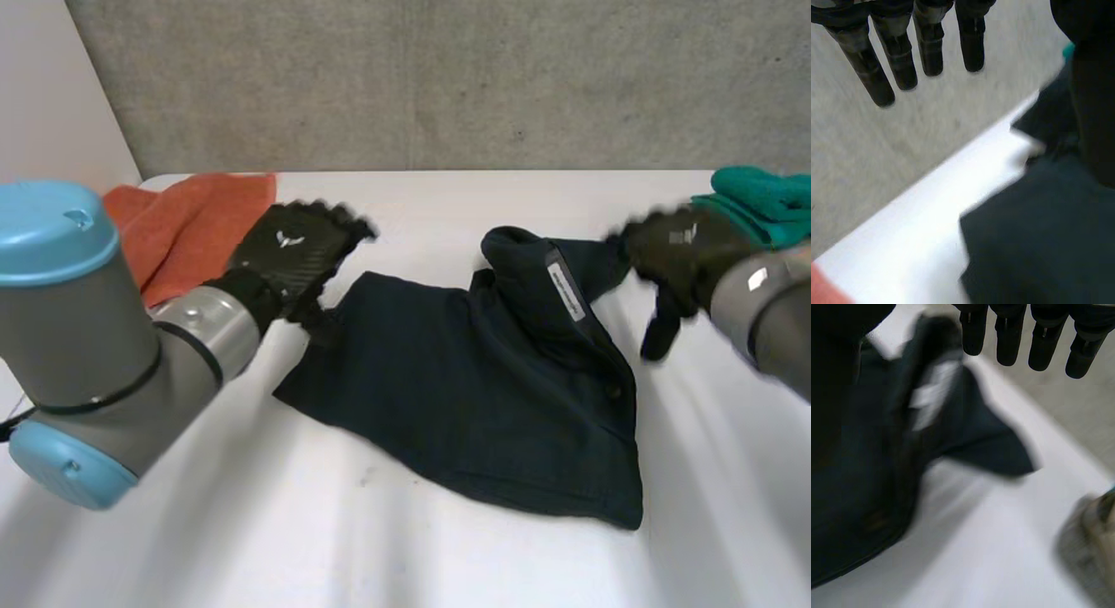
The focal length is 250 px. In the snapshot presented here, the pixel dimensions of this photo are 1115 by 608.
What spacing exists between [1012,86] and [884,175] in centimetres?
52.2

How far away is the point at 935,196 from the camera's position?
1.762ft

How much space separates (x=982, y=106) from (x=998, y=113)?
0.219 feet

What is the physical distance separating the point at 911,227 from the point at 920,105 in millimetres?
356

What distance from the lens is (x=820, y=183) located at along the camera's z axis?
1.899 feet

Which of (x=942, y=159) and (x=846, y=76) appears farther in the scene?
(x=942, y=159)

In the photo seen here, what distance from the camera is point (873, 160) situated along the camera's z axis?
0.637 m

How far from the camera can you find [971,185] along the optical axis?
489 millimetres

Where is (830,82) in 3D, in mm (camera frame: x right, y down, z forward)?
(-303, -159, 586)

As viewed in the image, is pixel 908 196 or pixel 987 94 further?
pixel 987 94

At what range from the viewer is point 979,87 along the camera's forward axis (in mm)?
795

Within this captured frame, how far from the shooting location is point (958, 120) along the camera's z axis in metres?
0.759

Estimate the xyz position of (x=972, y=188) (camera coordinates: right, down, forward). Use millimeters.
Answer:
(18, 70, 479)

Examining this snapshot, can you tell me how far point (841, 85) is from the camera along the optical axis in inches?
23.49

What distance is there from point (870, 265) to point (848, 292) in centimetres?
4.9

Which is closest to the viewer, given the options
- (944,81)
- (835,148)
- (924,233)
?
(924,233)

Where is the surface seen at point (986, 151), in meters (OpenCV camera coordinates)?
(0.060, -0.002, 0.626)

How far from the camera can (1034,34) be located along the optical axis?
915 millimetres

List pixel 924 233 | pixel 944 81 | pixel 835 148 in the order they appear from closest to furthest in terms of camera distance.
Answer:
pixel 924 233
pixel 835 148
pixel 944 81

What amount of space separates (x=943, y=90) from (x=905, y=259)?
49.0 centimetres

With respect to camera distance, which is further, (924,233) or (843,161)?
(843,161)

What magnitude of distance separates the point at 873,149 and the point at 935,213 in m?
0.268

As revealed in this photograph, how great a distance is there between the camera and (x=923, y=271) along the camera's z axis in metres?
0.334
